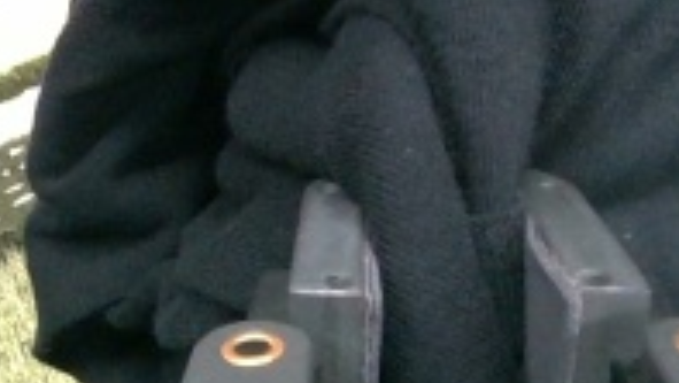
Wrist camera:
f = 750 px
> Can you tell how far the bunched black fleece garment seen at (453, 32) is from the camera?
0.092 metres
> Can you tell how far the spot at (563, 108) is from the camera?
0.100 metres
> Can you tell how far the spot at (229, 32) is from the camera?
0.127 metres
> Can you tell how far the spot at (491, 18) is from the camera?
0.093 metres
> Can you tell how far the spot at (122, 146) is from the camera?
0.146 metres
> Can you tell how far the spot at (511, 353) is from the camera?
0.089 metres
